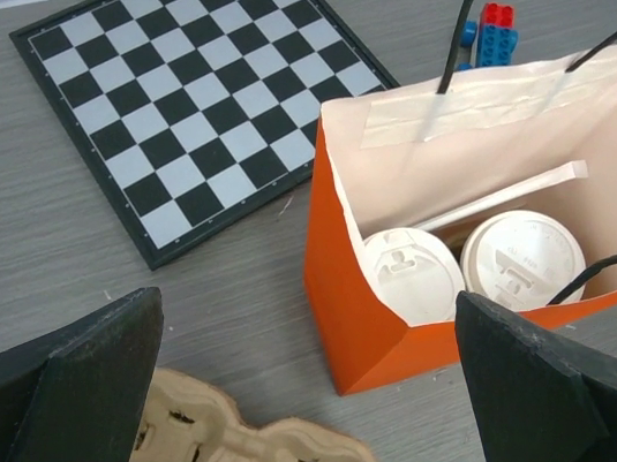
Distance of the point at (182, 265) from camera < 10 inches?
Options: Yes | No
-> No
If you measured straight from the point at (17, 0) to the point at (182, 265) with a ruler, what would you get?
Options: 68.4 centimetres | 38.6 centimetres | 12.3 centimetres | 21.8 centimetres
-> 38.6 centimetres
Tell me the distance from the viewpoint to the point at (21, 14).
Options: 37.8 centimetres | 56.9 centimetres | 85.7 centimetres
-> 56.9 centimetres
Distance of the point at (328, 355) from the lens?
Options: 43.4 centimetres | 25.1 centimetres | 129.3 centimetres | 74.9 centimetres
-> 43.4 centimetres
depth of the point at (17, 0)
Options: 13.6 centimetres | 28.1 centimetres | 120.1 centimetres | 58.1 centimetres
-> 58.1 centimetres
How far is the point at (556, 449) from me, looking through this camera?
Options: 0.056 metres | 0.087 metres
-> 0.087 metres
